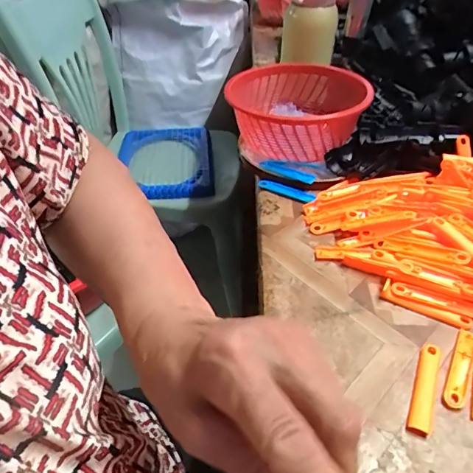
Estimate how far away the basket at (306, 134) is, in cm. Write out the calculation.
Opposite edges: (223, 95), (374, 95)
Physical span ≈ 20.1 cm
Apparent span = 374 − 223 = 151 px
Focal length ≈ 420 px
Depth = focal length × physical span / apparent span = 420 × 20.1 / 151 = 55.9 cm
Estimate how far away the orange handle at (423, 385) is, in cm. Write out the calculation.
Opposite edges: (431, 344), (417, 434)
Physical span ≈ 6.8 cm
Apparent span = √((431 − 417)² + (434 − 344)²) = 91 px
Depth = focal length × physical span / apparent span = 420 × 6.8 / 91 = 31.4 cm
